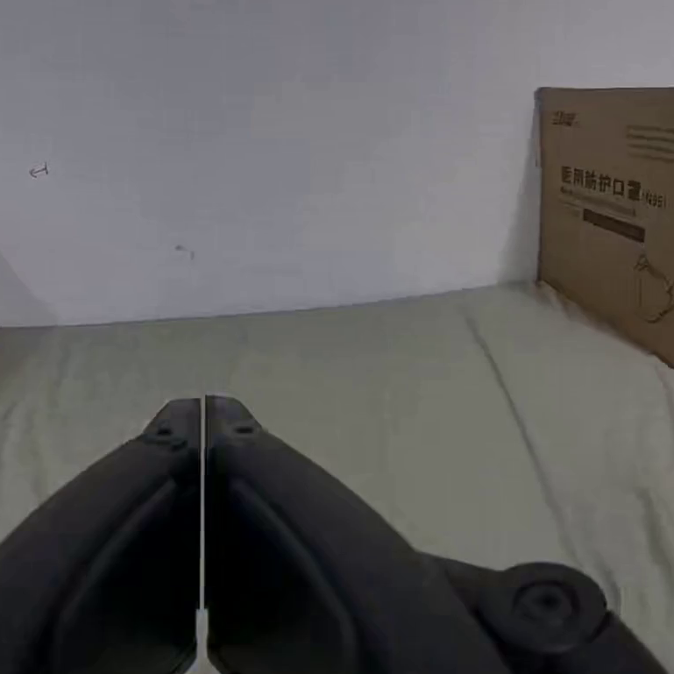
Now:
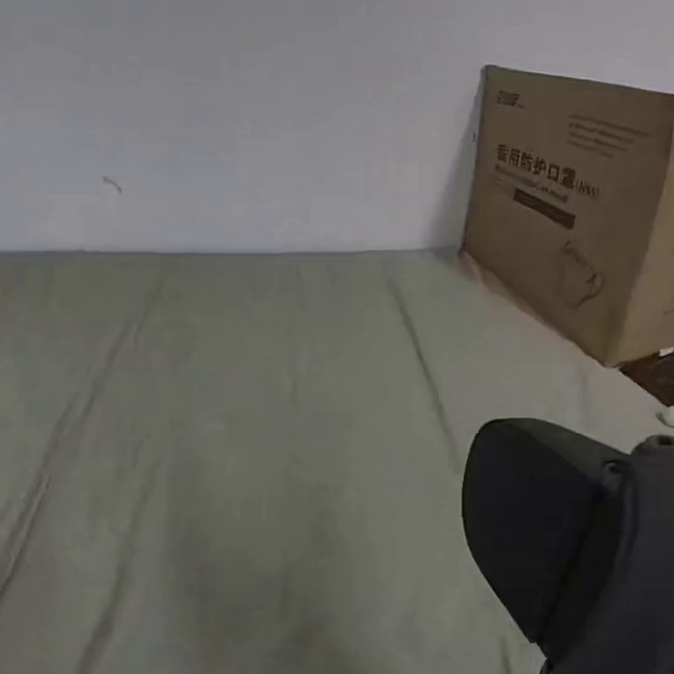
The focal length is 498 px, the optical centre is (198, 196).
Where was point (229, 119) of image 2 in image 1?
[293, 176]
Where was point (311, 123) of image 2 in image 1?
[374, 170]
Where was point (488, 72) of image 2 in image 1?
[541, 94]
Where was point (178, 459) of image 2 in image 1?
hidden
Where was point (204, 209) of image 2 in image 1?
[278, 267]
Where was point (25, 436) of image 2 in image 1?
hidden
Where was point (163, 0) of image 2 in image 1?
[216, 66]
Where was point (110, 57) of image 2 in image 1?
[171, 127]
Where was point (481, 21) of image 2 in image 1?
[527, 45]
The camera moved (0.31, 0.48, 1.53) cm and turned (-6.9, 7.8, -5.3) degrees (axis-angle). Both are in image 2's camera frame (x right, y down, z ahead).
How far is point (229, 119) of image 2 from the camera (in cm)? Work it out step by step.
In image 1: (293, 176)
Lens distortion: small
Corrected for the turn = (293, 176) rotated by (6.9, -7.8, 5.3) degrees = (229, 122)
Disparity in y = 122 - 119 = 3 px, too small to triangulate
Depth by eye ≈ 111.2 cm
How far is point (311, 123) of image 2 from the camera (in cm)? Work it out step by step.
In image 1: (374, 170)
Lens distortion: too large to triangulate
Depth by eye ≈ 112.3 cm
